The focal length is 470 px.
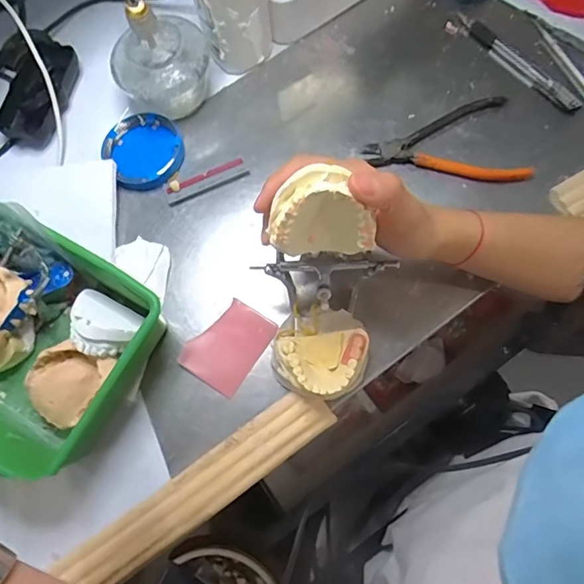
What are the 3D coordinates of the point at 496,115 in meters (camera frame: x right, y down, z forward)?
(0.199, -0.172, 0.456)

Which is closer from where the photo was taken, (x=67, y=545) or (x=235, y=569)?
(x=67, y=545)

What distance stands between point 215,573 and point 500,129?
93.9 cm

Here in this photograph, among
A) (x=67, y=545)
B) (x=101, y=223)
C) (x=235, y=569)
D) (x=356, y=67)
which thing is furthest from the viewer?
(x=235, y=569)

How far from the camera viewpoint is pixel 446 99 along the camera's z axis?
46.3cm

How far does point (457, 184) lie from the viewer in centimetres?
43.8

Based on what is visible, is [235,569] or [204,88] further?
[235,569]

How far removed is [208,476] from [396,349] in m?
0.185

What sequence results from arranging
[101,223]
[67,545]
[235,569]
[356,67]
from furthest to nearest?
[235,569] > [356,67] > [101,223] > [67,545]

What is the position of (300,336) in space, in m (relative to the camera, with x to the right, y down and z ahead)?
(0.007, 0.036, 0.377)

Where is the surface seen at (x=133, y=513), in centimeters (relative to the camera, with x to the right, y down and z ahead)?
(-12.4, 17.4, 36.7)

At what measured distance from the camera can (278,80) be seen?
48.3cm

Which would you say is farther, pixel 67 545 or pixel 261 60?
pixel 261 60

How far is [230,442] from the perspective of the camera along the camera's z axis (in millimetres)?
377

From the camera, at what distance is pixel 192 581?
13.32 inches

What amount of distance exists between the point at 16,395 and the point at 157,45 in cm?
33.1

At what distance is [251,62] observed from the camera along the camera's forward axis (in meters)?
0.474

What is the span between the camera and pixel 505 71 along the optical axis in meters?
0.469

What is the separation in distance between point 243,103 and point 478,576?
0.441 meters

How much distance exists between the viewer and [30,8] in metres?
0.579

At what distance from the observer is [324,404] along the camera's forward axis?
1.257ft

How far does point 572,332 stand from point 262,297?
26.2 centimetres

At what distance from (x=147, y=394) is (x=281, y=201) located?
0.217m
